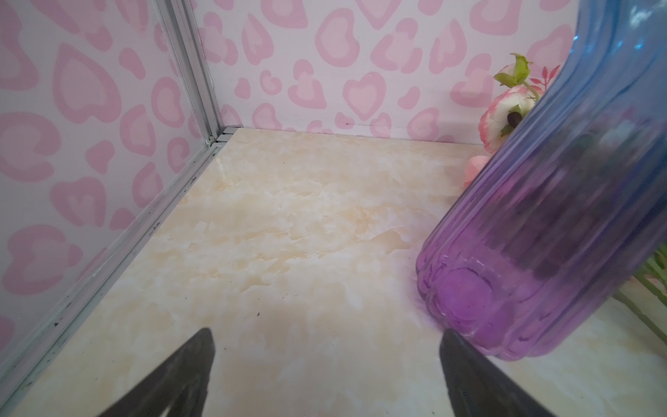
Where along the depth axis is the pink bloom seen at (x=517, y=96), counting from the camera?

That's 280 mm.

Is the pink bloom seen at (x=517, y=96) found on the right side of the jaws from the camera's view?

Yes.

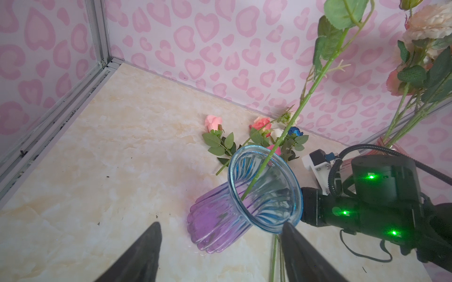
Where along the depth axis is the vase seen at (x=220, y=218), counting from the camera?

That's 232 mm.

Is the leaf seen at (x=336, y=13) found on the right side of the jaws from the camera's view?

Yes.

